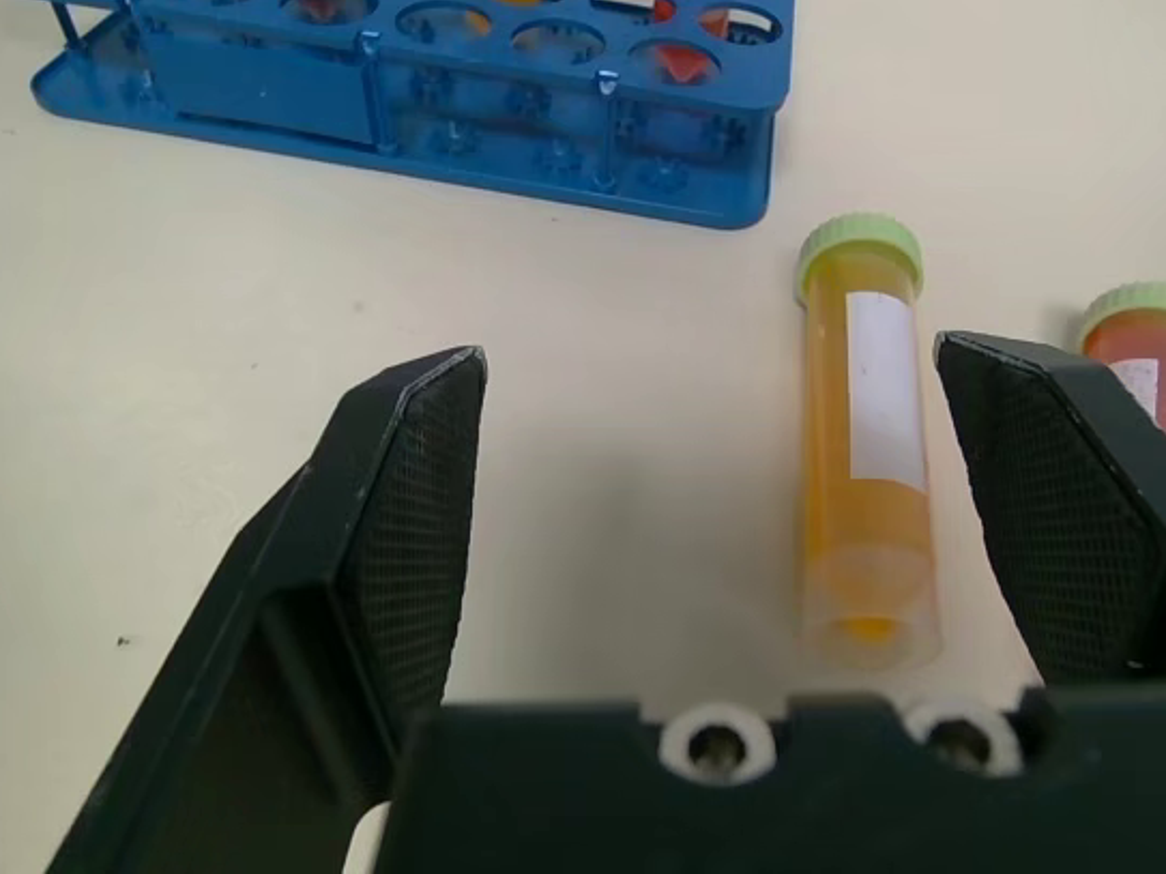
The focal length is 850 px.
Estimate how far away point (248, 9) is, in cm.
24.3
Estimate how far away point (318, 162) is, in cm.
26.8
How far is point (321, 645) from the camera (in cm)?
6.2
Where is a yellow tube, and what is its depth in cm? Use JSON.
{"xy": [866, 510], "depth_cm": 18.3}
